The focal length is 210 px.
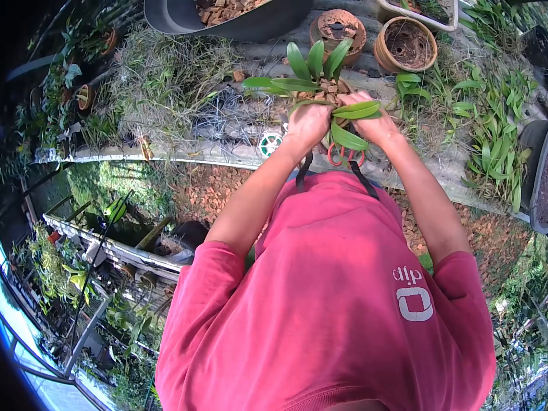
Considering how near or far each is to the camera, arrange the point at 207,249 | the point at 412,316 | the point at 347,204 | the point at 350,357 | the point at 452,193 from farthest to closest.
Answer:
the point at 452,193 > the point at 347,204 > the point at 207,249 > the point at 412,316 > the point at 350,357

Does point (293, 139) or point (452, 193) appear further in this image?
point (452, 193)

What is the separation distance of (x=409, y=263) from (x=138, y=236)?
2210 millimetres

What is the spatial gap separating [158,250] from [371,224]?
159.4 cm

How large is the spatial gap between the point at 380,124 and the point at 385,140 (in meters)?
0.035

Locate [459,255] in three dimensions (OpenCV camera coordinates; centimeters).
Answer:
(28.6, 7.8, 22.6)

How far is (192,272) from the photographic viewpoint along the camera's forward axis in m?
0.289

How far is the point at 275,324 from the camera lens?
0.179m

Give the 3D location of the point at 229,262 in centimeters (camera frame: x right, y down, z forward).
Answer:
(-6.8, 8.4, 30.4)

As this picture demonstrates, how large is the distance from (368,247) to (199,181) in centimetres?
142.7

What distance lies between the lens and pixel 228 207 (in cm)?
35.9

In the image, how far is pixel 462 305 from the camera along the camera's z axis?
15.8 cm

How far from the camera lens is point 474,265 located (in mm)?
208

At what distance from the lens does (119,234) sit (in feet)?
5.618

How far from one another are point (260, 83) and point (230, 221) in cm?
25.5

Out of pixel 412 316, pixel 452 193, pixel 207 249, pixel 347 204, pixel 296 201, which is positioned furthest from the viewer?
pixel 452 193

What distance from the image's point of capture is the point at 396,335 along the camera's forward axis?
0.149m

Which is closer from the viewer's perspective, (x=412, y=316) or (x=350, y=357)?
(x=350, y=357)

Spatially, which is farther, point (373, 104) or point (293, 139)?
point (293, 139)

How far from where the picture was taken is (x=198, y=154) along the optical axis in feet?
2.390

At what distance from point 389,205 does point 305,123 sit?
0.939ft

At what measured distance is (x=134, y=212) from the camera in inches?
67.53

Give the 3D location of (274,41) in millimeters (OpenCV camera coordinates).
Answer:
(-19, -533, 532)
